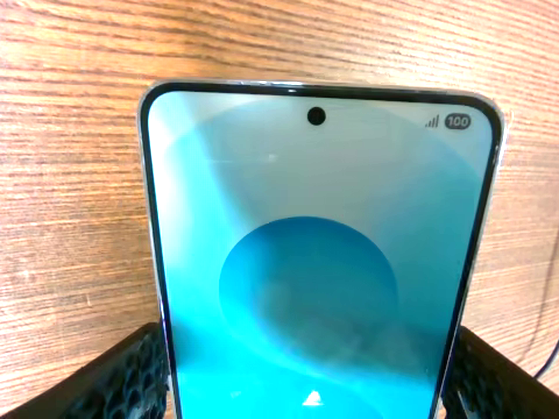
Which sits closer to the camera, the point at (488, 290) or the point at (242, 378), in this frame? The point at (242, 378).
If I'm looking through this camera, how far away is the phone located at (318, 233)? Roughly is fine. 78 millimetres.
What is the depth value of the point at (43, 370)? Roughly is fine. 125 millimetres.
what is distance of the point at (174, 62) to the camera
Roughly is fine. 107 millimetres.
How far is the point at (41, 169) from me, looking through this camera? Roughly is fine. 104 millimetres.
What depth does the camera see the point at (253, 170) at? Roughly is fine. 74 millimetres.
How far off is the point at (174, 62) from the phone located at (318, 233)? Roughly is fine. 66 millimetres.
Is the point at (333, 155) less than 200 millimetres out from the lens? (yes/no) Yes.
